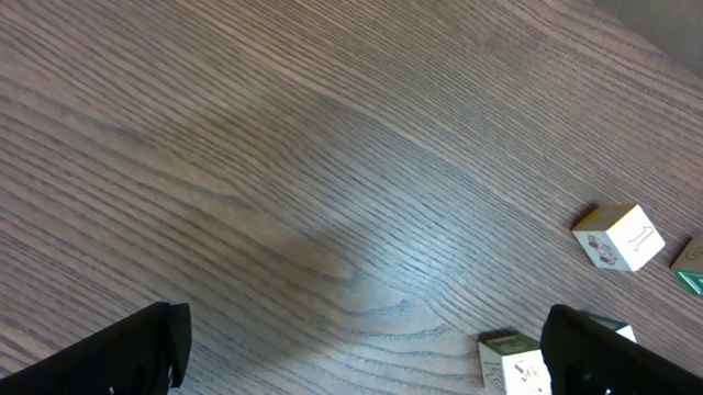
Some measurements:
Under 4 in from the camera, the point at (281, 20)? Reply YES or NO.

NO

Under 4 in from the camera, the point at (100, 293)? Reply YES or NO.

NO

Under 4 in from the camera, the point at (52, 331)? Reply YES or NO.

NO

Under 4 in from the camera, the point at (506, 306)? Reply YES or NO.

NO

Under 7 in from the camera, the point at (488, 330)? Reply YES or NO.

NO

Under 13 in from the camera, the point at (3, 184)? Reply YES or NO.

YES

